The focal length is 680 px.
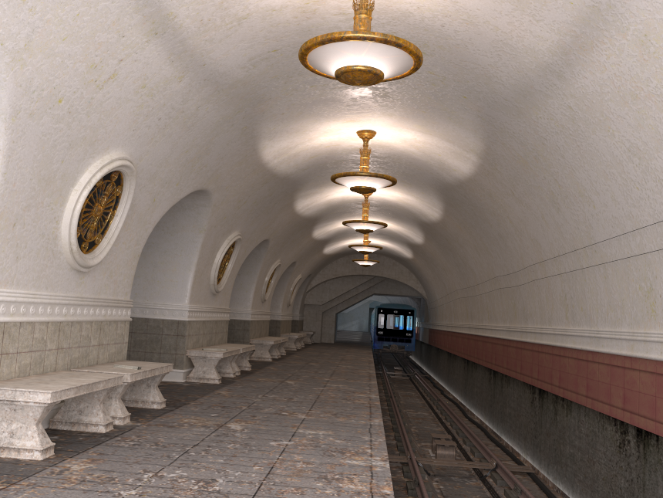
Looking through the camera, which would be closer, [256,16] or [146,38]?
[146,38]

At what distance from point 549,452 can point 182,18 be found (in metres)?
8.10

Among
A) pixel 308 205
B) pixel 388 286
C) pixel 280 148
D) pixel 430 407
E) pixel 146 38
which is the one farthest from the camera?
pixel 388 286

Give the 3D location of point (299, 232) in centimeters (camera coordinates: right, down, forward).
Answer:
(-84, -45, 1794)

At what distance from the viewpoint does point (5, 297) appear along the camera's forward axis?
5365 millimetres

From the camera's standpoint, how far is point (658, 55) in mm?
4834

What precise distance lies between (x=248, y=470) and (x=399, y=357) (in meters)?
36.1

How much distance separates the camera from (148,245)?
36.0 feet

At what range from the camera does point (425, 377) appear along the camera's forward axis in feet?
92.8

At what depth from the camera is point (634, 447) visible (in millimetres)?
7074

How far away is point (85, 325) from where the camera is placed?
22.9 ft

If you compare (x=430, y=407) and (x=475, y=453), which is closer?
(x=475, y=453)

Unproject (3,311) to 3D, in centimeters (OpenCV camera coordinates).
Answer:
(-261, 50, 538)

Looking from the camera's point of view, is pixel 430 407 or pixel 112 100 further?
pixel 430 407

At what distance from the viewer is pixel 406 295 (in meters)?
31.7

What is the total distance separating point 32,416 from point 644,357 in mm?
5456

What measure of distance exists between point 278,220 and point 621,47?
1043 centimetres

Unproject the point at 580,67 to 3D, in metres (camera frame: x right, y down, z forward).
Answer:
(2.09, -1.52, 5.77)

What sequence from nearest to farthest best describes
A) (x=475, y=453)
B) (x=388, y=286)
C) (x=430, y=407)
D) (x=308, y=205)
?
(x=475, y=453) < (x=308, y=205) < (x=430, y=407) < (x=388, y=286)

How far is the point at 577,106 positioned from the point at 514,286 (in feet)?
20.9

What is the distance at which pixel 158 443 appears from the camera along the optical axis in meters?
5.86

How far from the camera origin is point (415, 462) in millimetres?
9728

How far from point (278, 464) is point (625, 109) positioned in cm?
403
